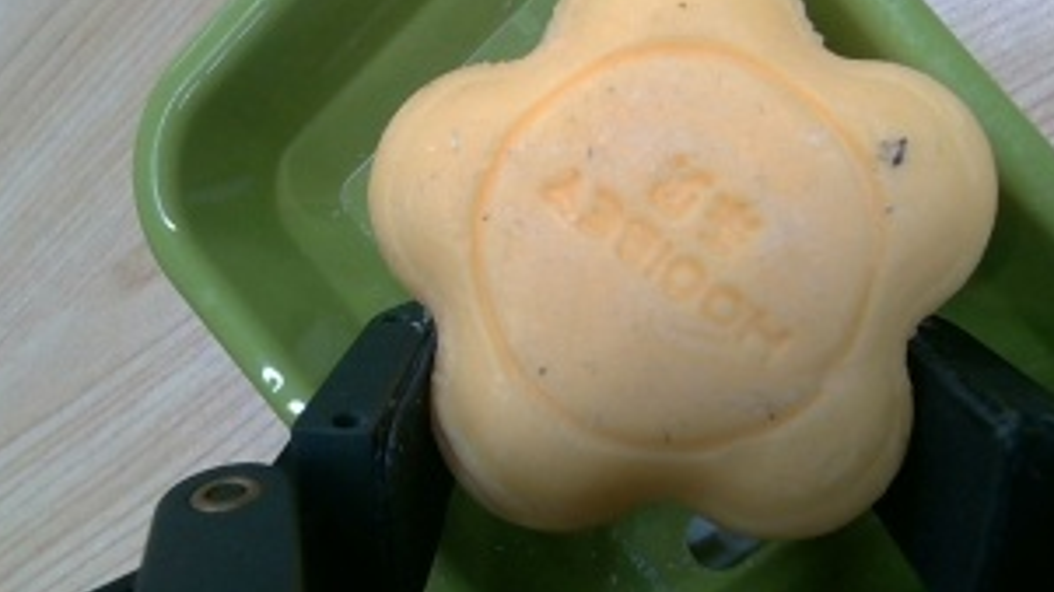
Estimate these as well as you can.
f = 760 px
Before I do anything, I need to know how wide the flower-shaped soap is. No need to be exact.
about 0.06 m
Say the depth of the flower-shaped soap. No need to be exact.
about 0.06 m
